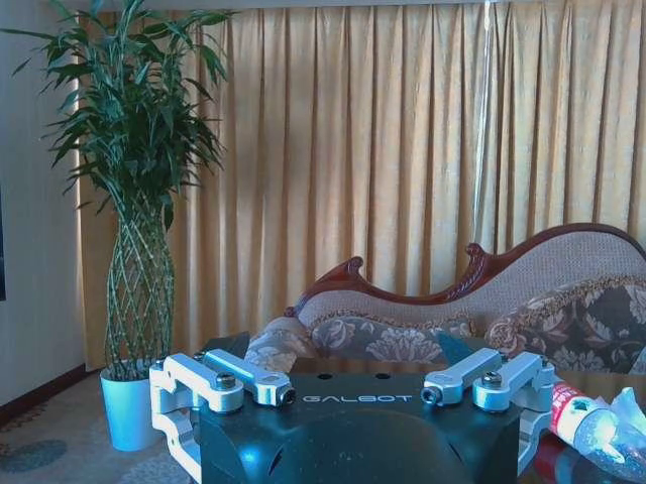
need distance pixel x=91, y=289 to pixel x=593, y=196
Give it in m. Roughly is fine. 3.2 meters
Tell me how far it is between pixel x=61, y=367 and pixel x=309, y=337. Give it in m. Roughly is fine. 1.8 meters
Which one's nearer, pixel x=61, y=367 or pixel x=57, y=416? Pixel x=57, y=416
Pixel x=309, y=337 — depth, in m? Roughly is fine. 1.7 meters
